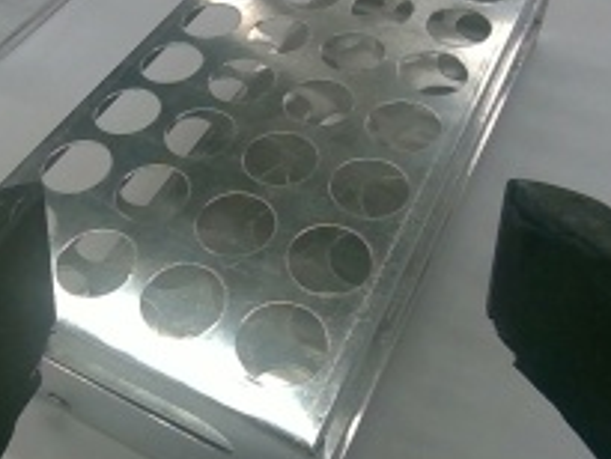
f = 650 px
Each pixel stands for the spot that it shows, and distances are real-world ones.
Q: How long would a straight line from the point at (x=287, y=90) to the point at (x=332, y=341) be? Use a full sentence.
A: The direct distance between the point at (x=287, y=90) and the point at (x=332, y=341) works out to 7.7 cm.
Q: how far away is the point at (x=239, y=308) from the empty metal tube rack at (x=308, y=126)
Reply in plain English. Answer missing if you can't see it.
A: Straight-line distance, the empty metal tube rack at (x=308, y=126) to the point at (x=239, y=308): 5.7 cm.
